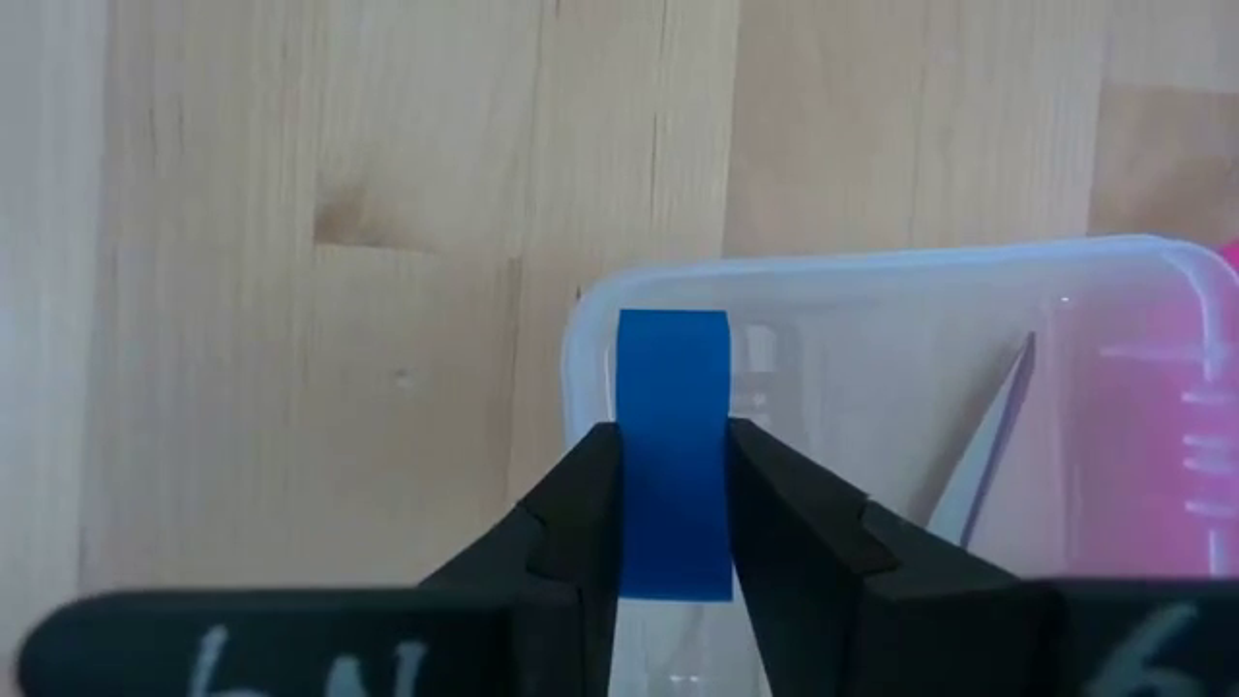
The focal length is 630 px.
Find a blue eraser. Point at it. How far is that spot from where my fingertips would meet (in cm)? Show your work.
Where the fingertips would meet: at (674, 456), depth: about 10.9 cm
Blue eraser: at (672, 345), depth: about 10.6 cm
Forward = object depth - fingertip depth = 10.6 - 10.9 = -0.3 cm
Right of the fingertips: about -0.1 cm
Down from the fingertips: about -1.9 cm
Total distance = sqrt(forward^2 + right^2 + down^2) = sqrt((-0.3)^2 + (-0.1)^2 + (-1.9)^2) = 1.9 cm
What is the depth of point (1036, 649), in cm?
3.9
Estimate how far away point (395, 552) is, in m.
0.14
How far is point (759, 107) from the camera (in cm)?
14.7
